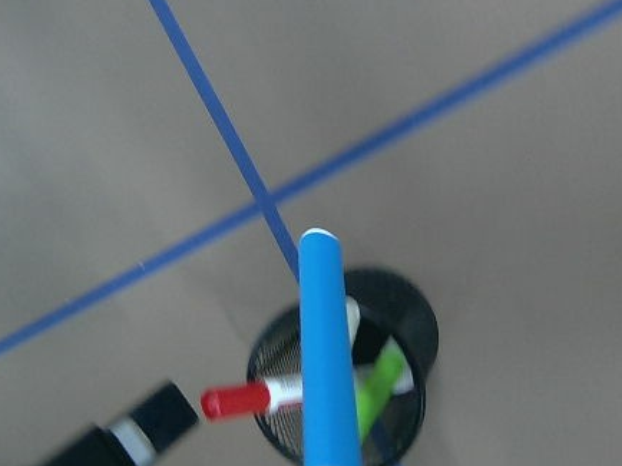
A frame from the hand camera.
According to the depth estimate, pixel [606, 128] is 36 cm from the camera.
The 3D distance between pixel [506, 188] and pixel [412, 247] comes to 6 cm.
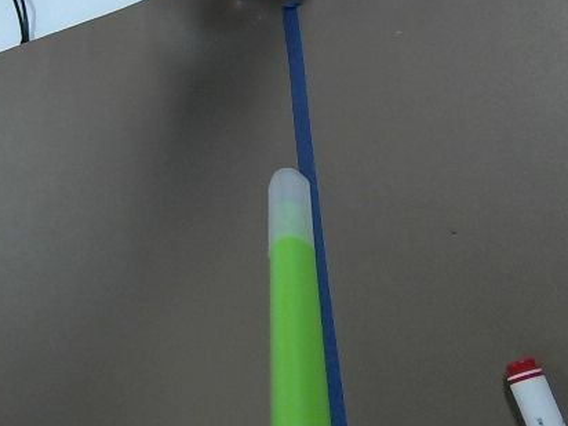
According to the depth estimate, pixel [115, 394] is 38 cm from the camera.
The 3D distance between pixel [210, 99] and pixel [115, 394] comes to 19 cm.
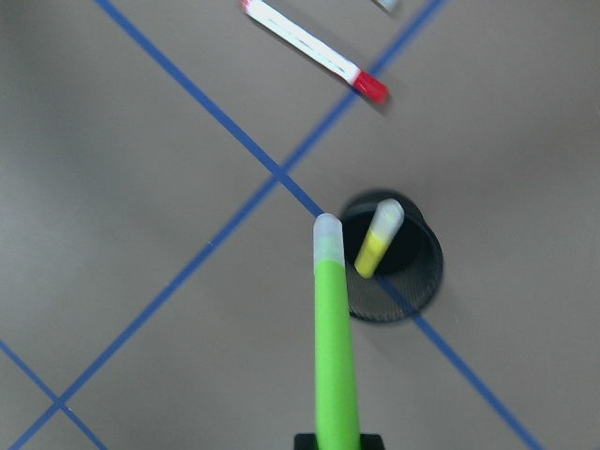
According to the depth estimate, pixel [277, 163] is 42 cm from the camera.
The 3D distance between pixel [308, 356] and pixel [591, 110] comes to 34 cm.
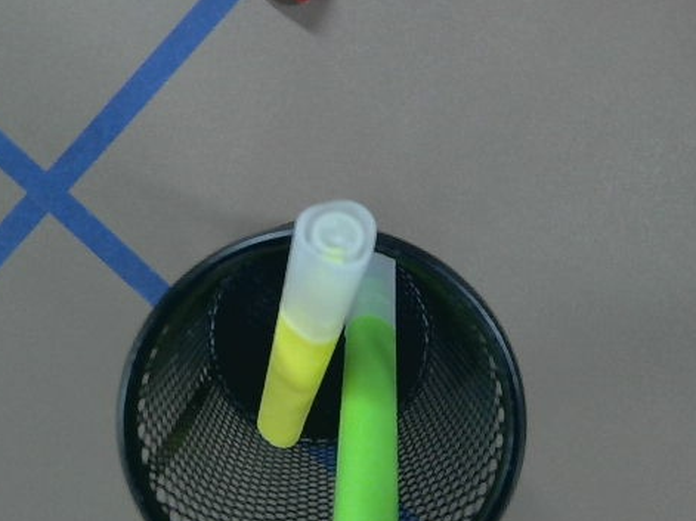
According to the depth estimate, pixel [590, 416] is 25 cm from the camera.
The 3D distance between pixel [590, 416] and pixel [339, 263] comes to 16 cm.
